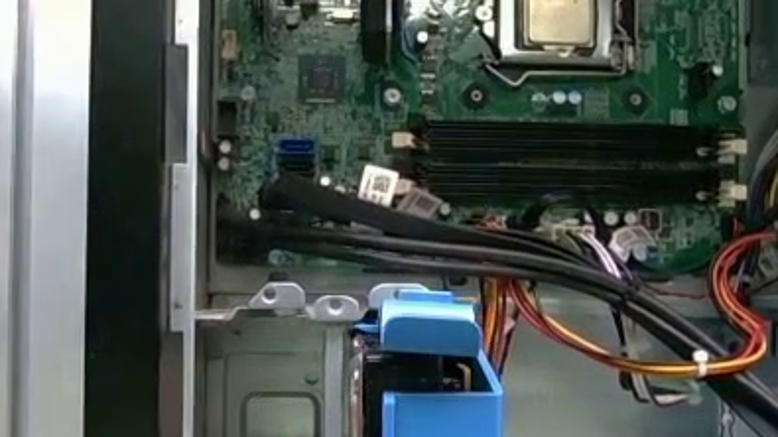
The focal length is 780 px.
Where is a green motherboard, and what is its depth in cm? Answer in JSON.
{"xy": [479, 2], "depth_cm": 36.2}
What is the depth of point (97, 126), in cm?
19.9
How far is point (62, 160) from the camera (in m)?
0.375
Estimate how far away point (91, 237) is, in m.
0.198
